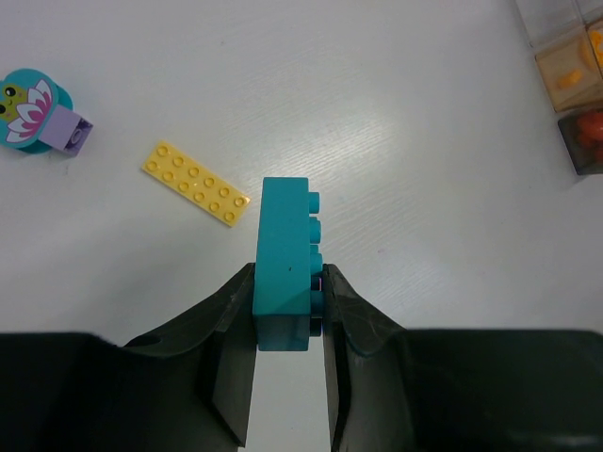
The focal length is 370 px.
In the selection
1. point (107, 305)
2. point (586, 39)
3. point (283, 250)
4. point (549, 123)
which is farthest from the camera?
point (549, 123)

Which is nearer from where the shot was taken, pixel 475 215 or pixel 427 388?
pixel 427 388

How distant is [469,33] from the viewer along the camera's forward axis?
398mm

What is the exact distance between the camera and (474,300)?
1.352 ft

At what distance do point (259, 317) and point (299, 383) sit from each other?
0.28 m

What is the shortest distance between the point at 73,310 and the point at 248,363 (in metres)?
0.28

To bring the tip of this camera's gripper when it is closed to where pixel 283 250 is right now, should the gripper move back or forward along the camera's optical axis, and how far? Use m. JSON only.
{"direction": "back", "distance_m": 0.018}

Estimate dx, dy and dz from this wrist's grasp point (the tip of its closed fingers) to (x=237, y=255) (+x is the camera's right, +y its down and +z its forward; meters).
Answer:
(-0.057, 0.007, 0.199)

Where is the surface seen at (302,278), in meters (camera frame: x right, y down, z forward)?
(0.000, 0.016, 0.126)

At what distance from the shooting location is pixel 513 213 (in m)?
0.42

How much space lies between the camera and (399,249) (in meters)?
0.39

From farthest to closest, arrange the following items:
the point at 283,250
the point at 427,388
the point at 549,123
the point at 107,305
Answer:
the point at 549,123, the point at 107,305, the point at 283,250, the point at 427,388

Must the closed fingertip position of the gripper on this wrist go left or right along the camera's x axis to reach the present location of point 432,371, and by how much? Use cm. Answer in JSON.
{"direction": "right", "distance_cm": 1.7}

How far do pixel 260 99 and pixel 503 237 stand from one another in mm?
309

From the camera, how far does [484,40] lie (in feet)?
1.32

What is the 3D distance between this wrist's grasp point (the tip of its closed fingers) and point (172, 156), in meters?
0.22

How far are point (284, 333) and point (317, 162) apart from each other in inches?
10.16

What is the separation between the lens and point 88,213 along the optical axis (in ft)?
1.04

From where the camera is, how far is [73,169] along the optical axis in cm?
31.4

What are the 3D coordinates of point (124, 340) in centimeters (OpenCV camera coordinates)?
(-16.1, 9.8, 32.8)

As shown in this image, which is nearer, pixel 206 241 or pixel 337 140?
pixel 206 241

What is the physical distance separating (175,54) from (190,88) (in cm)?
3.2

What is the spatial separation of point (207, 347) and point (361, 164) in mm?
327

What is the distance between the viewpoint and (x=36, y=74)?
277 mm

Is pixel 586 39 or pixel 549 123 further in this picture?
pixel 549 123

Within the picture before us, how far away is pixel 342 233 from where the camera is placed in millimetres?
372

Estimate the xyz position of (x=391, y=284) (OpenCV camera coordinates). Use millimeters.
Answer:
(92, 57, 387)
